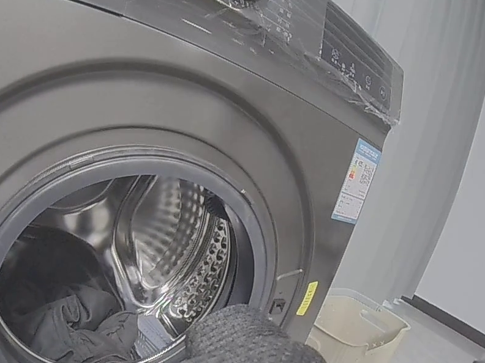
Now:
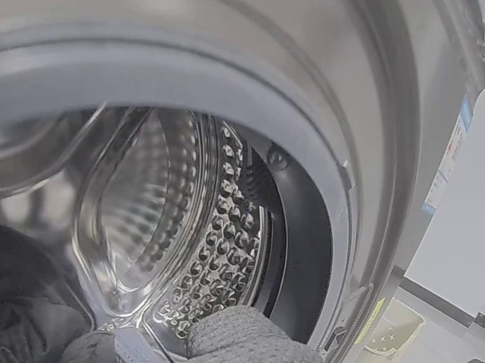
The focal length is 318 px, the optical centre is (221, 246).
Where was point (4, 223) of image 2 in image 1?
[65, 229]
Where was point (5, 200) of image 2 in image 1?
[66, 215]
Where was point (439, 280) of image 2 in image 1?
[456, 302]
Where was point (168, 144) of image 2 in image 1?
[179, 187]
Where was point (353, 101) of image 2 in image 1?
[246, 160]
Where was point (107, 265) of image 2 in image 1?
[136, 268]
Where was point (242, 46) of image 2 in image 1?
[178, 149]
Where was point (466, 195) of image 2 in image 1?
[480, 217]
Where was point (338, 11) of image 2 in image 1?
[226, 123]
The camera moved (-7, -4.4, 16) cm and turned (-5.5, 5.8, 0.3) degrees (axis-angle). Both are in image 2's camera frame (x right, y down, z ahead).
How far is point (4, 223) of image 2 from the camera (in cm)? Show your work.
Same point in image 1: (65, 229)
Lens distortion: too large to triangulate
Depth by eye ≈ 31.2 cm
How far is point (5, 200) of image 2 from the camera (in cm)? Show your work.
Same point in image 1: (66, 215)
Lens distortion: too large to triangulate
Depth by eye ≈ 30.3 cm
